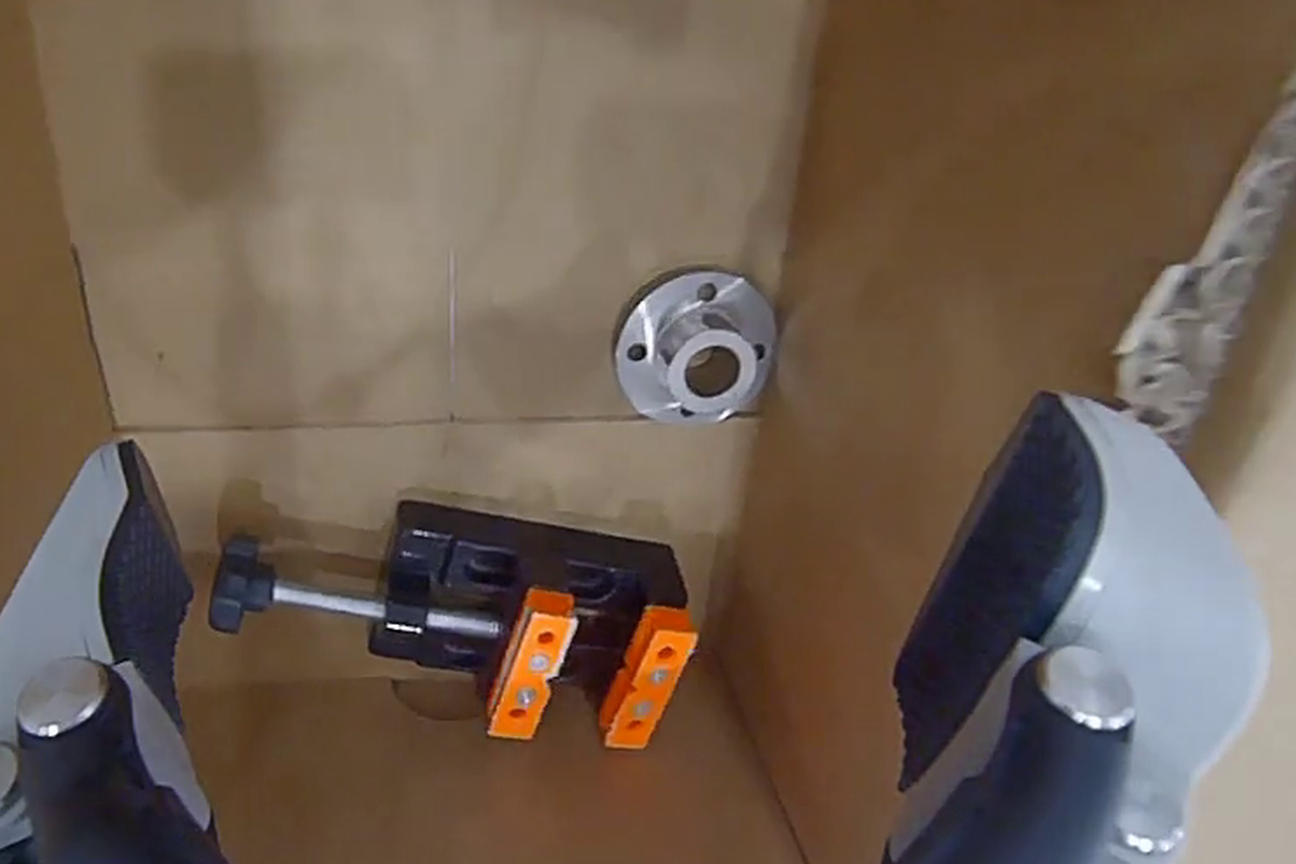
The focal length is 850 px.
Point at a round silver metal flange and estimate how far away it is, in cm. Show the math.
Pixel: (693, 350)
Edge pixels: (614, 346), (775, 346)
Size in pixels = 775 - 614 = 161 px
Physical size: about 5.0 cm
Distance = focal length * physical size / size in pixels = 850 * 5.0 / 161 = 26.4 cm
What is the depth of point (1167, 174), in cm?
12.9
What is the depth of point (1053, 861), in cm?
6.1
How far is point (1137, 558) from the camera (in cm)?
7.6
